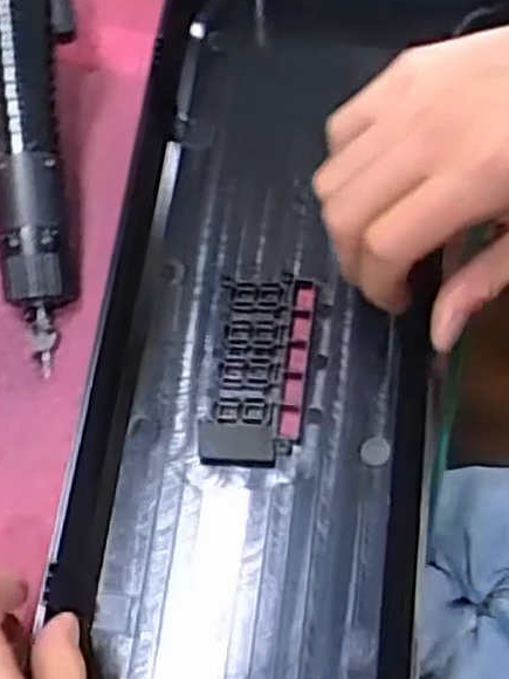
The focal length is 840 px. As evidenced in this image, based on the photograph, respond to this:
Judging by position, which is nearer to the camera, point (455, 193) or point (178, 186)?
point (455, 193)

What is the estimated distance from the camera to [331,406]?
0.366 m

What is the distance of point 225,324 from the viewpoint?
1.263 feet

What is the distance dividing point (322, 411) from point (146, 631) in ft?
0.389

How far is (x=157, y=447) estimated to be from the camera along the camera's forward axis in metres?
0.360

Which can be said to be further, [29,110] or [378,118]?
[29,110]

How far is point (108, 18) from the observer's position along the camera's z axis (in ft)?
1.567

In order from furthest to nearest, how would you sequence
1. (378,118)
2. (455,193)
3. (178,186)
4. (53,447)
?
(178,186) → (53,447) → (378,118) → (455,193)

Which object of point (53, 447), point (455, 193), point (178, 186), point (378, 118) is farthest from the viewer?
point (178, 186)

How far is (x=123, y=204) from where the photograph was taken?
0.423 metres

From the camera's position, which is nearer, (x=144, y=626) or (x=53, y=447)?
(x=144, y=626)

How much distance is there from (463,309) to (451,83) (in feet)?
0.260

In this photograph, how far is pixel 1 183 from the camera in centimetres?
38.6

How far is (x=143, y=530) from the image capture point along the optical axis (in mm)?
344

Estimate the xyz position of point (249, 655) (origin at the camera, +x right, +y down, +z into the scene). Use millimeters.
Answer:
(-2, 124, 316)

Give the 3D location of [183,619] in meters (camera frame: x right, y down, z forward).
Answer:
(-0.029, 0.112, 0.324)

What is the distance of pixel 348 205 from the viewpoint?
31.7 centimetres

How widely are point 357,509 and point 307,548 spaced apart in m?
0.027

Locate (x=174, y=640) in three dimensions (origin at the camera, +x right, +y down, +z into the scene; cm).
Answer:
(-3.2, 11.9, 32.1)

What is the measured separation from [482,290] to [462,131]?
0.058 meters

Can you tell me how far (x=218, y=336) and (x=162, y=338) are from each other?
0.086ft

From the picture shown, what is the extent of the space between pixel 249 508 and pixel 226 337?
80mm

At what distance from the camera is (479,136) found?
0.977 ft
